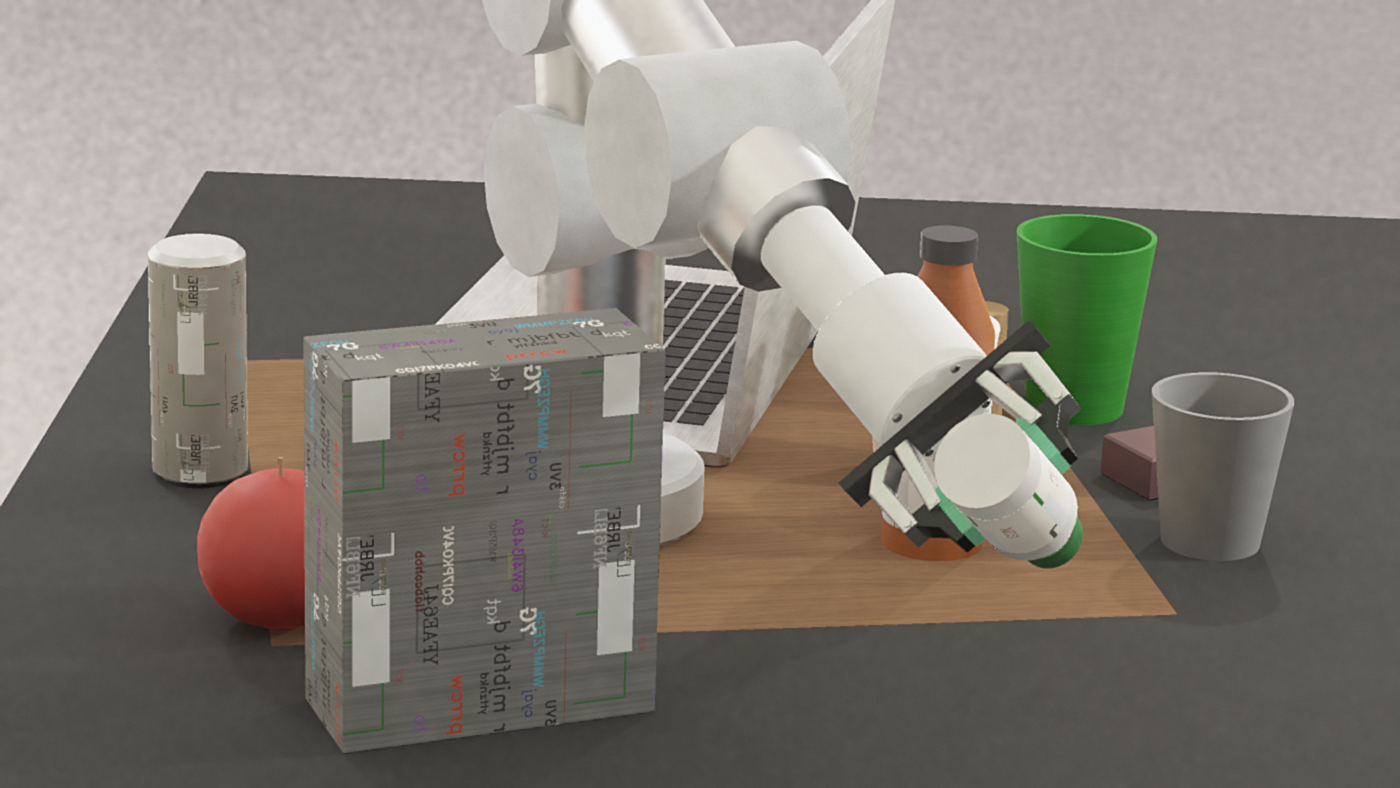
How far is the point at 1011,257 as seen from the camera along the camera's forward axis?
2.415 metres

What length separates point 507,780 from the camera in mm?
1616

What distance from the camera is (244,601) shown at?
1.739m

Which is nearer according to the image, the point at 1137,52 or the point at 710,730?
the point at 710,730

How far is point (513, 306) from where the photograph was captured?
7.345 feet

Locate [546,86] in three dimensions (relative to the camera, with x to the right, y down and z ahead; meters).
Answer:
(-0.080, -0.161, 1.835)

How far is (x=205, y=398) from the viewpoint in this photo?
1.932 metres

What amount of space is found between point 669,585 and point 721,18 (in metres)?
4.117

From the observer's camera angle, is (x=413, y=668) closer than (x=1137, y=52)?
Yes

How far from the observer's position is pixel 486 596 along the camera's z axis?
5.372 ft

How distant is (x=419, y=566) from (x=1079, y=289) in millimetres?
581

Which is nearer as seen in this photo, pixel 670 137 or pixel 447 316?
pixel 670 137

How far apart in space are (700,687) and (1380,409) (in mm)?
606

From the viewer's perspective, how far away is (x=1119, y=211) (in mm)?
2531

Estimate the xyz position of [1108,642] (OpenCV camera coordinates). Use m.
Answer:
(0.208, 0.127, 1.790)

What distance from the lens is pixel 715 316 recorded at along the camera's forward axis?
2.229 m

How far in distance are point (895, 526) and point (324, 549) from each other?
0.380 m
